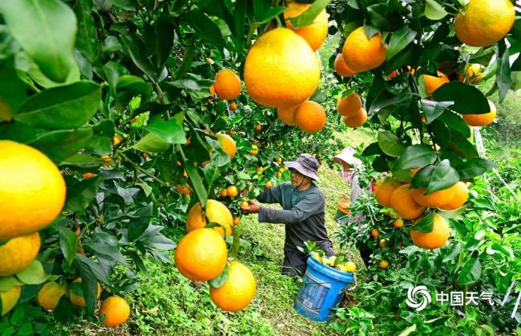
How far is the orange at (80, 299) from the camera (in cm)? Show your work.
Endpoints: (69, 291), (101, 291)
True size: about 8.9 cm
Size in the image = 101 - 69 = 32 px
Focal length: about 400 px
Depth = focal length * true size / size in the image = 400 * 8.9 / 32 = 111.2 cm
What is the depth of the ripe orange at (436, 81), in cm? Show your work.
Endpoints: (424, 85), (449, 80)
True size: about 5.5 cm
Size in the image = sqrt((449 - 424)^2 + (85 - 80)^2) = 25 px
Depth = focal length * true size / size in the image = 400 * 5.5 / 25 = 88.0 cm
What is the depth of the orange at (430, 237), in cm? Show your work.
Endpoints: (414, 244), (446, 220)
True size: about 9.6 cm
Size in the image = sqrt((446 - 414)^2 + (244 - 220)^2) = 40 px
Depth = focal length * true size / size in the image = 400 * 9.6 / 40 = 96.0 cm
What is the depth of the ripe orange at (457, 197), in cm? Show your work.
Endpoints: (464, 182), (446, 210)
True size: about 7.3 cm
Size in the image = sqrt((464 - 446)^2 + (210 - 182)^2) = 33 px
Depth = focal length * true size / size in the image = 400 * 7.3 / 33 = 88.5 cm
